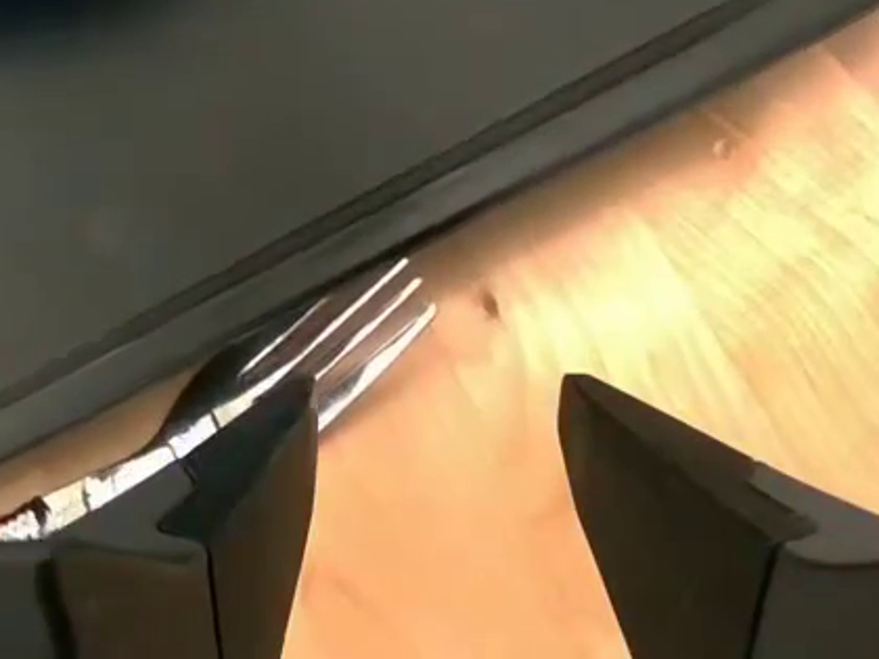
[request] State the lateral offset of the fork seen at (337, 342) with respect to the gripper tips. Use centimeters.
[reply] 1.7 cm left
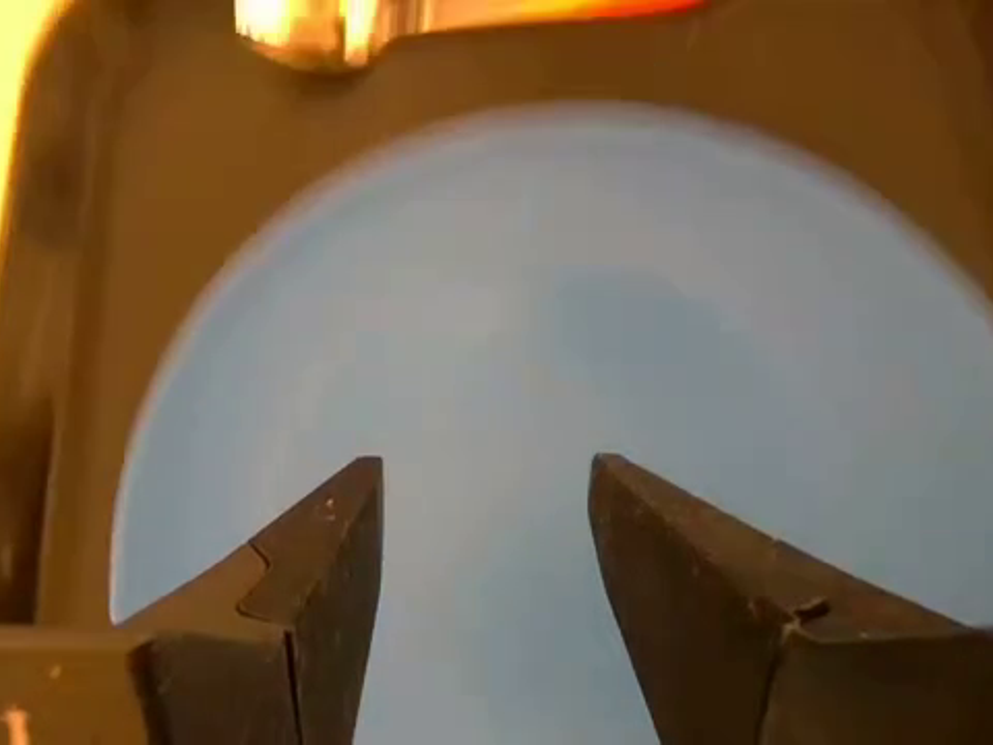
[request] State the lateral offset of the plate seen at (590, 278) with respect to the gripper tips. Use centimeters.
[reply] 3.9 cm right
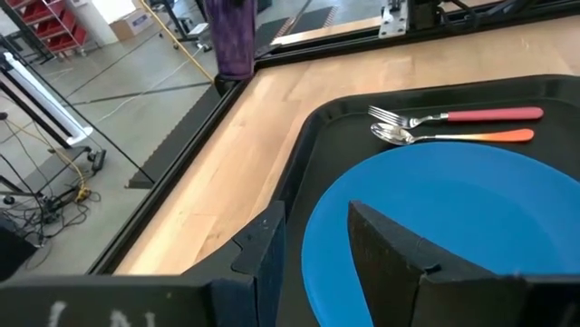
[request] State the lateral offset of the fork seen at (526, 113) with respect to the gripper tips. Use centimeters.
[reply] 26.1 cm right
